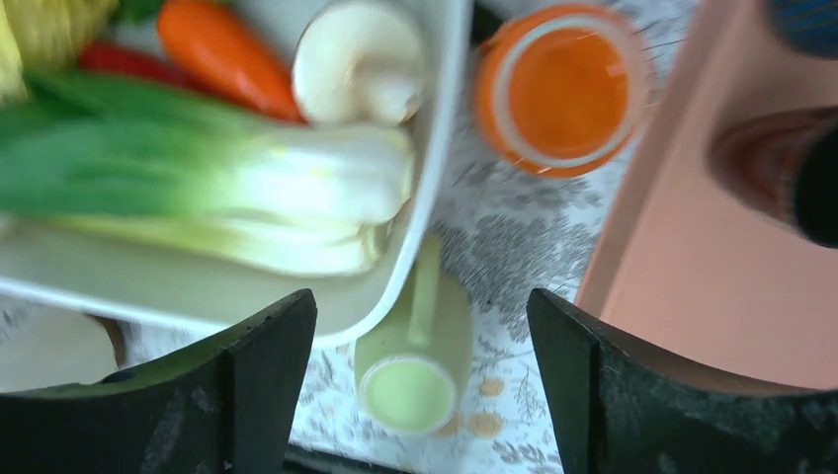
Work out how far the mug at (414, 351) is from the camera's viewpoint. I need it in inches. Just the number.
9.4
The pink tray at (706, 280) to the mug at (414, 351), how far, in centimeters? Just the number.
22.0
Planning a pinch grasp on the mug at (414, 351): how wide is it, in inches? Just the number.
2.4
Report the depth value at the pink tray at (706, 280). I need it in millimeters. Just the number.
303
